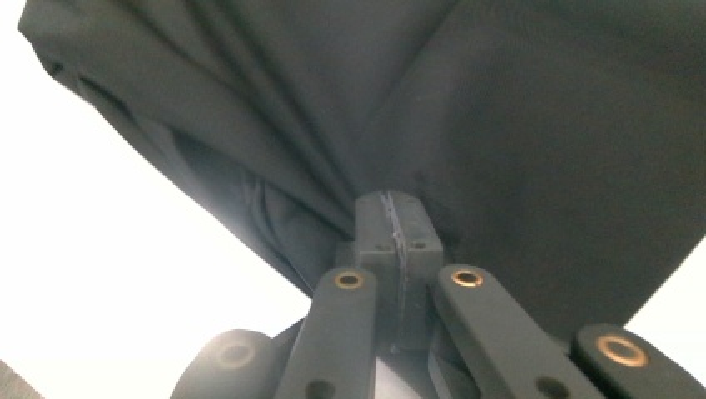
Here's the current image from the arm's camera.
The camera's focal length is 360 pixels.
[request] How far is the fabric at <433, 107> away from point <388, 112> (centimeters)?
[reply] 1.7 cm
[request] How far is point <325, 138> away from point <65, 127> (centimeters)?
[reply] 12.9 cm
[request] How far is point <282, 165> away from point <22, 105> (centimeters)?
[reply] 13.7 cm
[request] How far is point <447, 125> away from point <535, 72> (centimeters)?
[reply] 3.5 cm
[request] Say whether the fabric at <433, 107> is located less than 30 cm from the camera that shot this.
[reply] Yep
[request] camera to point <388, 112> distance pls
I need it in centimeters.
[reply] 13.6 cm
